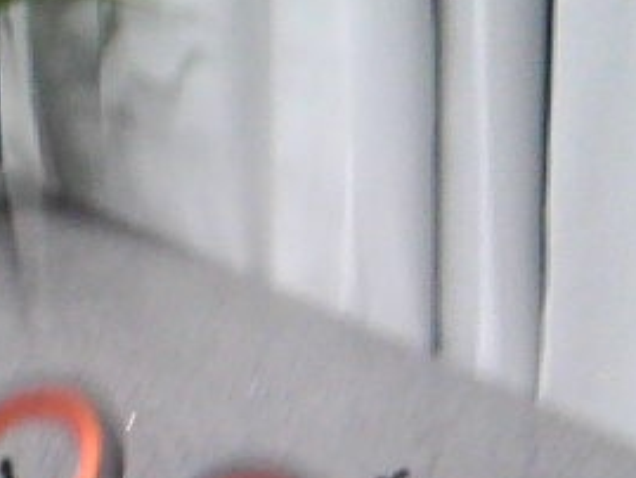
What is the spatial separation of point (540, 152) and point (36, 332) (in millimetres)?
307

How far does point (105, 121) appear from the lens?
89.0 cm

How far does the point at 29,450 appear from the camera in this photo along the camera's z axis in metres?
0.525

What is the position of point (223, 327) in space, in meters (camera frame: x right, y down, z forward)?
(-0.055, 0.052, 0.672)

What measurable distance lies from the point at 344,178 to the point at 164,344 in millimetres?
139

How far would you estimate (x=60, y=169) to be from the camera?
3.181 feet

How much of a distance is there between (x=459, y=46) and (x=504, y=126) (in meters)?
0.056

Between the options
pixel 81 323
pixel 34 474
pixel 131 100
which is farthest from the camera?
pixel 131 100

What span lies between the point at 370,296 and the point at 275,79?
0.519 ft

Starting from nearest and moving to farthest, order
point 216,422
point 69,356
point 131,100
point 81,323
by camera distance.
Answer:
point 216,422 → point 69,356 → point 81,323 → point 131,100

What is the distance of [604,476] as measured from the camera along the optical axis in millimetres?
504

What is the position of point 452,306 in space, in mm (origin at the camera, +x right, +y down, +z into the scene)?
(71, 36, 623)

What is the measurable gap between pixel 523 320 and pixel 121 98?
0.405 metres

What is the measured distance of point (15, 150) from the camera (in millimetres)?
1037

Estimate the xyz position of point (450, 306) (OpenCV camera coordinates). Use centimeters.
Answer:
(7.0, 3.6, 62.5)

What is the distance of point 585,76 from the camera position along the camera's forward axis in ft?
1.676

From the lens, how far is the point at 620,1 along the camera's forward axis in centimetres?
49.0

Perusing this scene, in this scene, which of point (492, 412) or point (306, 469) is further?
point (492, 412)

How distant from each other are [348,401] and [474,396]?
0.061 metres

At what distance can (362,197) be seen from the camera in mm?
645

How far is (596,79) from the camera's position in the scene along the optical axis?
19.94 inches

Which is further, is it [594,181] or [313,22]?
[313,22]
